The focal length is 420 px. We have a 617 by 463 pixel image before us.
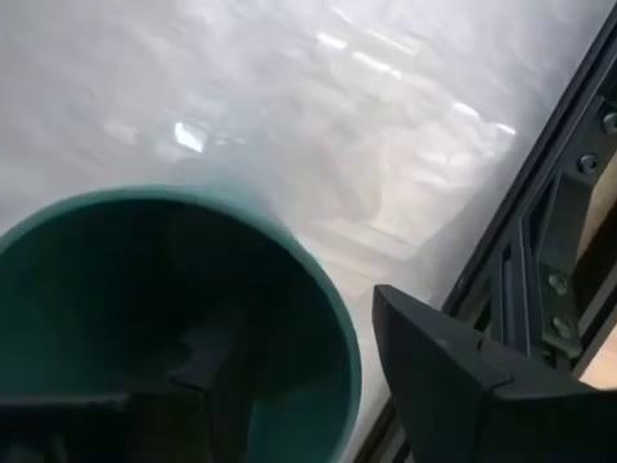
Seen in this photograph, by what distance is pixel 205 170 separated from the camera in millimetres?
192

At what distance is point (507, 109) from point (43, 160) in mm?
215

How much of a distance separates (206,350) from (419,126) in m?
0.159

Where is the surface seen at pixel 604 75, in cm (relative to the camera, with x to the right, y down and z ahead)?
(12.3, -6.5, 17.7)

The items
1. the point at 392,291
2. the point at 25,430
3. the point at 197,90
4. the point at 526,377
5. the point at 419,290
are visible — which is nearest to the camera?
the point at 25,430

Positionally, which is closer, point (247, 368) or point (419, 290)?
point (247, 368)

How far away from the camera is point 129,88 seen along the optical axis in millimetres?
180

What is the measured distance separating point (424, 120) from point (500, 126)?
3.6 centimetres

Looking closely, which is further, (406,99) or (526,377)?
(406,99)

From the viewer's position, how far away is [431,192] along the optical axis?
20.3cm

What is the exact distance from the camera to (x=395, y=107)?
192 millimetres

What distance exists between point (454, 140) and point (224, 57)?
0.112 metres

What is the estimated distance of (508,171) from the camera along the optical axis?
0.667ft

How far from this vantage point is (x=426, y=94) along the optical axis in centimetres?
19.1

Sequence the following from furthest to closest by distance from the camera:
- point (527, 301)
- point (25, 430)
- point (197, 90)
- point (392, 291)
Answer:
point (197, 90)
point (527, 301)
point (392, 291)
point (25, 430)

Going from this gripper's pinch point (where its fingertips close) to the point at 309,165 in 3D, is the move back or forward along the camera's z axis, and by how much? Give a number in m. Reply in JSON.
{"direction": "forward", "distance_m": 0.085}

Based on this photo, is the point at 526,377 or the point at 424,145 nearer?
the point at 526,377

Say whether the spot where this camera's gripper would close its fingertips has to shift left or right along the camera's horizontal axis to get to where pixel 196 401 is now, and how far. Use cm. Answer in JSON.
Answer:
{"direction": "left", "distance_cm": 1.9}

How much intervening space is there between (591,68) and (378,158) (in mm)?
98

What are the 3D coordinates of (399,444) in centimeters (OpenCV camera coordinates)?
(4.6, 10.8, 21.3)

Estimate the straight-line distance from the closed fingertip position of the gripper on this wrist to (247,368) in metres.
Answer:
0.036

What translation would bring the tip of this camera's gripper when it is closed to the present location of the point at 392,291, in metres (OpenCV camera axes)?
(0.016, -0.003, -0.005)

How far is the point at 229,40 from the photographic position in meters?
0.179

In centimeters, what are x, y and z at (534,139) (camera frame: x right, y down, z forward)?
(10.6, -4.3, 20.0)

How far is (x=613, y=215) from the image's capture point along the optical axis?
0.201 m

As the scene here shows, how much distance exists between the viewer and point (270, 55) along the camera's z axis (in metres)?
0.182

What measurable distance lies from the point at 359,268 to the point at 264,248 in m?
0.050
